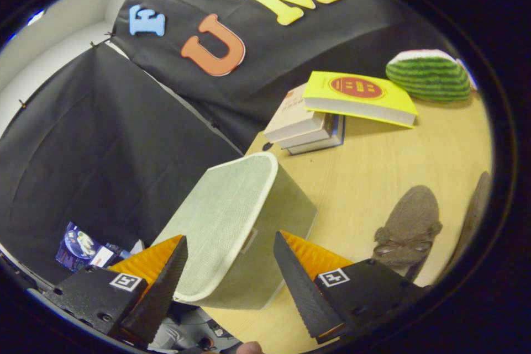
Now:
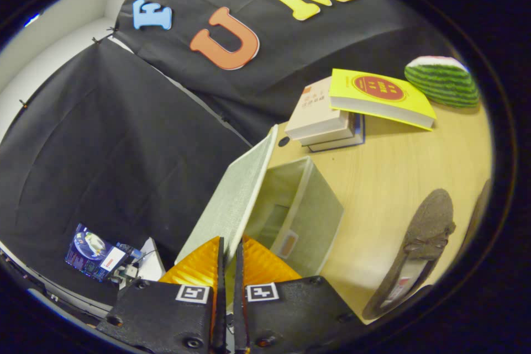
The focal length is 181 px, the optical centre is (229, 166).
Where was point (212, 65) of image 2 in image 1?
[201, 72]
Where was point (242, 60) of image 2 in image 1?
[229, 66]
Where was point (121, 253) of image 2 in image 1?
[110, 253]
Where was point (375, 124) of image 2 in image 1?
[356, 125]
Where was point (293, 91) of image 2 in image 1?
[277, 96]
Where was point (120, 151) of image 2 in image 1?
[112, 153]
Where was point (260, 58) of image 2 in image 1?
[246, 64]
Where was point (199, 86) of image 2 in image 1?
[189, 92]
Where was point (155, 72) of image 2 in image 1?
[148, 77]
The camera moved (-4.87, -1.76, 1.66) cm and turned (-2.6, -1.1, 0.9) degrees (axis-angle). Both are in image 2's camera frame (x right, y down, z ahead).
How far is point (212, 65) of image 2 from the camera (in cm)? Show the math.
Same point in image 1: (201, 72)
Lens distortion: too large to triangulate
Estimated depth ≈ 72.0 cm
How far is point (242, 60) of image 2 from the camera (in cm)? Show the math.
Same point in image 1: (229, 66)
Lens distortion: too large to triangulate
Estimated depth ≈ 62.2 cm
